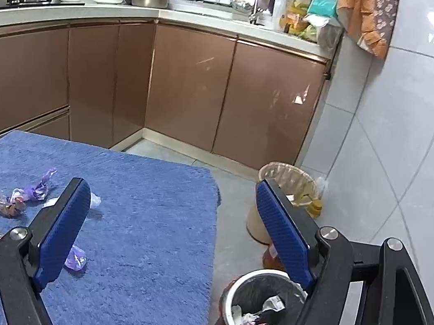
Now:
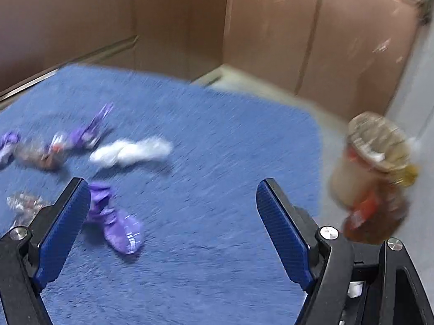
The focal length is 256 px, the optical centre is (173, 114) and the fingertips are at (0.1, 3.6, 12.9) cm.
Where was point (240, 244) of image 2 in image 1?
[154, 262]
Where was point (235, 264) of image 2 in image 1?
[152, 275]
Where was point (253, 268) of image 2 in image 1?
[165, 277]
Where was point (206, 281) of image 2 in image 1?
[133, 287]
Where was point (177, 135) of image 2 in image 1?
[103, 191]
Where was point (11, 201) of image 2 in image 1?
out of view
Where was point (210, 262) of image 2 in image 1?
[134, 274]
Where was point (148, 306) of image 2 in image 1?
[95, 305]
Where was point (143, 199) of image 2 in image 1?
[83, 235]
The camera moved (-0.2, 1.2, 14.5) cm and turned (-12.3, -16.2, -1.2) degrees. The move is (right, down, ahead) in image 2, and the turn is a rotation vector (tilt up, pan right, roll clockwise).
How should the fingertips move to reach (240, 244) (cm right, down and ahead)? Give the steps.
In image 1: (154, 262)
Lens distortion: too large to triangulate
Depth ~ 25.5 cm
Right of the camera ~ 7.6 cm
Down from the camera ~ 14.7 cm
Offset = (right, down, depth) - fingertips = (7.6, 14.7, 25.5) - (0.1, 3.6, 12.9) = (7.5, 11.1, 12.6) cm
Between the fingers? no
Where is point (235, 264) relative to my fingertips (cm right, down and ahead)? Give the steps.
In image 1: (152, 275)
Lens distortion: too large to triangulate
Depth ~ 23.5 cm
Right of the camera ~ 6.7 cm
Down from the camera ~ 16.3 cm
Offset = (right, down, depth) - fingertips = (6.7, 16.3, 23.5) - (0.1, 3.6, 12.9) = (6.6, 12.7, 10.6) cm
Between the fingers? no
